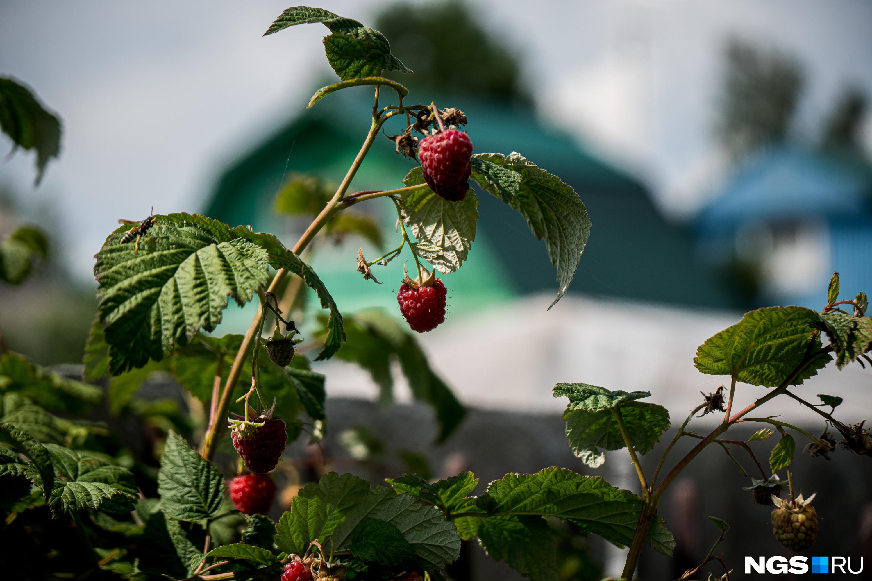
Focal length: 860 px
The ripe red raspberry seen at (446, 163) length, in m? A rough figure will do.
around 0.02 m
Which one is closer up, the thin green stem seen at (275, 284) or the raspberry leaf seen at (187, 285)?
the raspberry leaf
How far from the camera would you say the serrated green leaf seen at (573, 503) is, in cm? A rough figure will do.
around 27 cm
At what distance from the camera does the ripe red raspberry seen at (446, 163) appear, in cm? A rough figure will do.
around 24 cm
